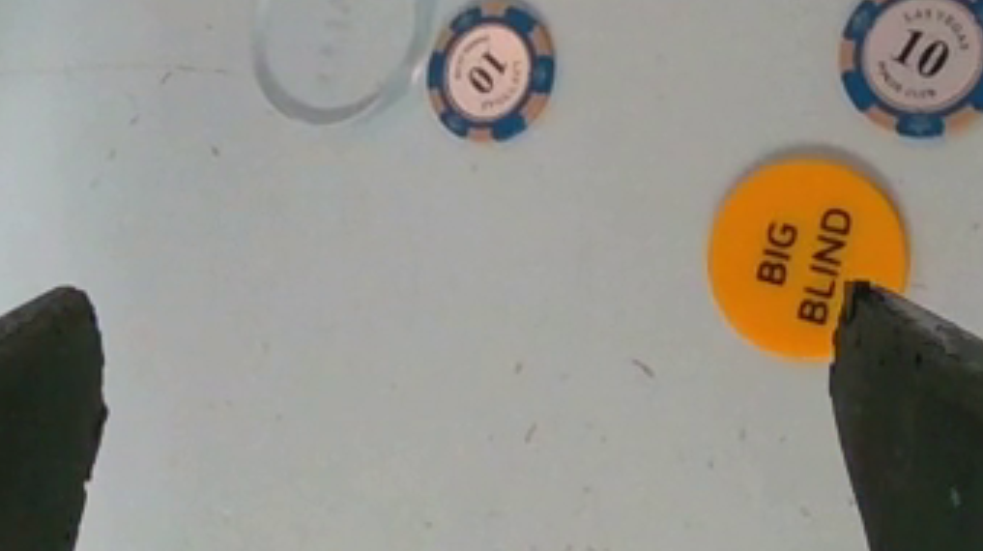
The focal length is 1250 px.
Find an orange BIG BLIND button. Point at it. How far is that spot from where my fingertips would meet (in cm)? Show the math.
Where the fingertips would meet: pixel (464, 314), depth ≈ 14.9 cm
Orange BIG BLIND button: pixel (804, 239), depth ≈ 30.7 cm
Ahead = object depth − fingertip depth = 30.7 − 14.9 = 15.8 cm
Right of the fingertips ≈ 8.3 cm
Down from the fingertips ≈ 0.0 cm
Distance = √(ahead² + right² + down²) = √(15.8² + 8.3² + 0.0²) = 17.8 cm
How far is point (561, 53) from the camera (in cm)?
34.8
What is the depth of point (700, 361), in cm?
31.8
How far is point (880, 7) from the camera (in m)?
0.304
